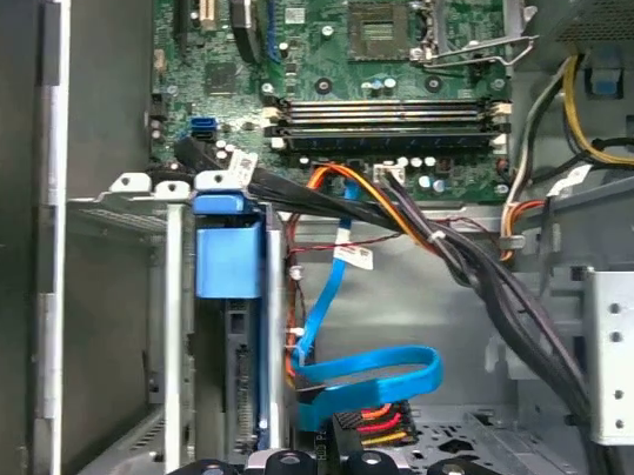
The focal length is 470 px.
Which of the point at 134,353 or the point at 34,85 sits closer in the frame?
the point at 34,85

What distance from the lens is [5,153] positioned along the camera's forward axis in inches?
6.29

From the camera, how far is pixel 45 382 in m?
0.160

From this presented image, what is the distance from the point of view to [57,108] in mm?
168

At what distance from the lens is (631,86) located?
33.6 centimetres

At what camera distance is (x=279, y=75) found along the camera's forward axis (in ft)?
1.069

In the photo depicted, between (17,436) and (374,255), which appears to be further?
(374,255)

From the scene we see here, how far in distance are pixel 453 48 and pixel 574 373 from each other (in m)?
0.225

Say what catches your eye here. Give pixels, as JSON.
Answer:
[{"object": "loose blue data cable", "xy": [381, 388]}]

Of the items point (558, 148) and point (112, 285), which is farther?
point (558, 148)

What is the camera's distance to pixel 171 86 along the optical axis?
322mm

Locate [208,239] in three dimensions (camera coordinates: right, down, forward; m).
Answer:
(-0.041, 0.001, 0.174)

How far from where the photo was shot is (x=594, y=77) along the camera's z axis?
33.6 cm

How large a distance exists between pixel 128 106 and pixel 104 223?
0.077 meters

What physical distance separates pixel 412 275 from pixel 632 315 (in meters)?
0.171

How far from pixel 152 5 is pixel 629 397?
1.175 feet

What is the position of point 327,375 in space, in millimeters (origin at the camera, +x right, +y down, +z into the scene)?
(5, 65, 217)

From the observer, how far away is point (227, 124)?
321 mm
